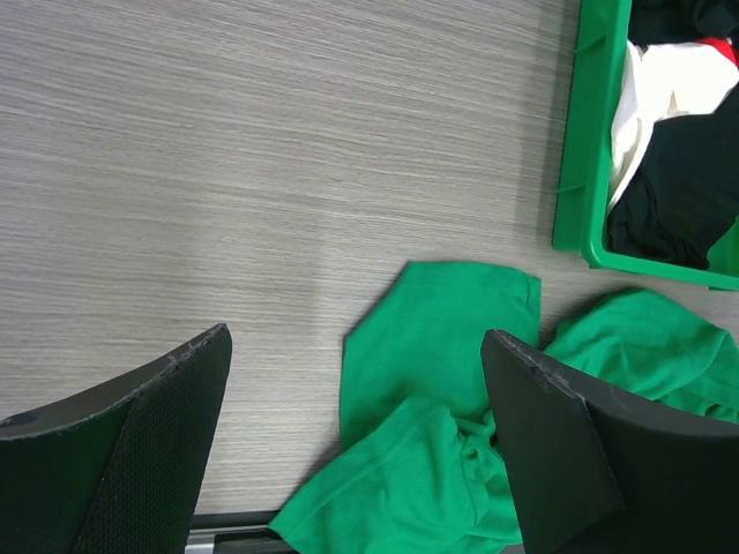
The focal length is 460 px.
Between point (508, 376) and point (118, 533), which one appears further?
point (508, 376)

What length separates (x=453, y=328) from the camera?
365 mm

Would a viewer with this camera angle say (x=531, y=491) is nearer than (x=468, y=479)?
Yes

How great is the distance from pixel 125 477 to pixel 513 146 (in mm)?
376

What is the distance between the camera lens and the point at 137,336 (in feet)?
0.98

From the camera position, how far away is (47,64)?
0.28 metres

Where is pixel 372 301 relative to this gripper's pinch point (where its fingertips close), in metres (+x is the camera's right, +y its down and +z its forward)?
(0.005, -0.001, 0.200)

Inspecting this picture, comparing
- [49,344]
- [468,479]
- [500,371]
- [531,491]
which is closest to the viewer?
[531,491]

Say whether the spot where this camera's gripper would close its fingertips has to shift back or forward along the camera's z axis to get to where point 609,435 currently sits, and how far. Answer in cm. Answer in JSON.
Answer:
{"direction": "back", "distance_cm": 7.4}

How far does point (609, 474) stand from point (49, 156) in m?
0.34

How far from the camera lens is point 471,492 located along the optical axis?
0.33 m

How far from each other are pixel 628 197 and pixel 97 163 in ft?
1.30

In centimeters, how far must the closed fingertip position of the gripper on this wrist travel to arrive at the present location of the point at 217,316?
19.6

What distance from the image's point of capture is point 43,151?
283 millimetres

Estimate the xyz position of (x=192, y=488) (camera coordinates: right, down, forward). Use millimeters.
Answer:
(-45, 53, 114)

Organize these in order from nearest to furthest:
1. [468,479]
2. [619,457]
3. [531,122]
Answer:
[619,457], [468,479], [531,122]

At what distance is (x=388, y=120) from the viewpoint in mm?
350

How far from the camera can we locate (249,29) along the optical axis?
319 millimetres

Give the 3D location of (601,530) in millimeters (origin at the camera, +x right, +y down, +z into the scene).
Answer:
(40, 43, 78)

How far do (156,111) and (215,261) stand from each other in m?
0.11

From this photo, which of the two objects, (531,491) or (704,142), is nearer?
(531,491)

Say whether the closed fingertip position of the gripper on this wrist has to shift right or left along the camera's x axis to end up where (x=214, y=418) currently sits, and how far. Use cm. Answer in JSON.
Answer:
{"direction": "left", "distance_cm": 4.2}

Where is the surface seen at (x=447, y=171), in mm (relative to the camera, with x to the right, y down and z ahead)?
(62, -87, 366)

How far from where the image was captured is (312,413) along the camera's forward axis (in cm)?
33.6

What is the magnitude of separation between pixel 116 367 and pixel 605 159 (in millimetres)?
377

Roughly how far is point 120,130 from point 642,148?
0.37m

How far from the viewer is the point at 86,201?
0.952 ft
